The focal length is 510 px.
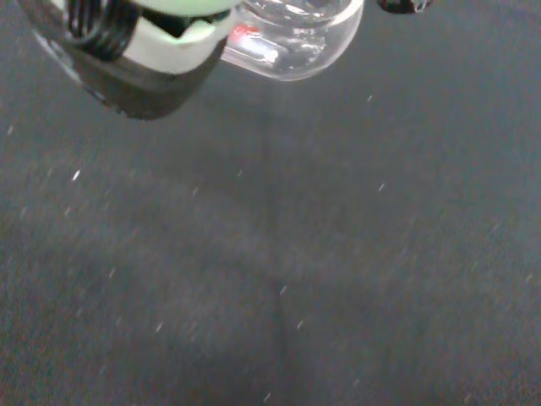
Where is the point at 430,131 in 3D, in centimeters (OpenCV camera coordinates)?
(7.7, -3.5, 25.3)

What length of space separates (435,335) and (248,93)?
0.14m

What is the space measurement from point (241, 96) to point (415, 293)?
0.12 metres

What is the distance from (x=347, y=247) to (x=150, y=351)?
0.08 metres

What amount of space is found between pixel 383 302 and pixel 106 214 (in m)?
0.09

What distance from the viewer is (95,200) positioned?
16.5cm

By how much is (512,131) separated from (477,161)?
0.161ft

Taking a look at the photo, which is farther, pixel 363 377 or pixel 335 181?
pixel 335 181

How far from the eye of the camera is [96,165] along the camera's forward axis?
0.583 ft

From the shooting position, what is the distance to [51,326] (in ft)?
0.42

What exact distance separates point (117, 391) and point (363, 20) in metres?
0.30

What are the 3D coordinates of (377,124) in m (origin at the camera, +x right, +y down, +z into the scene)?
(0.050, -0.038, 0.246)

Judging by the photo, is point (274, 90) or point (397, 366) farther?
point (274, 90)

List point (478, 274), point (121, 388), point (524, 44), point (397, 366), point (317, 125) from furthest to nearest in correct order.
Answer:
point (524, 44) → point (317, 125) → point (478, 274) → point (397, 366) → point (121, 388)

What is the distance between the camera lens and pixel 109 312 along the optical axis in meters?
0.14

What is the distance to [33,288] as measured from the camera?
0.446ft

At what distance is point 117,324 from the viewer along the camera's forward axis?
0.13m

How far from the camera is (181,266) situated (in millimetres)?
153

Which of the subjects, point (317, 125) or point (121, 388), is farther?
point (317, 125)

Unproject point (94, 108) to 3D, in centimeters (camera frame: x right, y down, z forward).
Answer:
(-7.0, -3.7, 20.3)

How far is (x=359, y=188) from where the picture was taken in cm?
20.4

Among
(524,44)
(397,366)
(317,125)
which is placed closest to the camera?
(397,366)

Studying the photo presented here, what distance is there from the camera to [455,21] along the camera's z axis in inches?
15.51
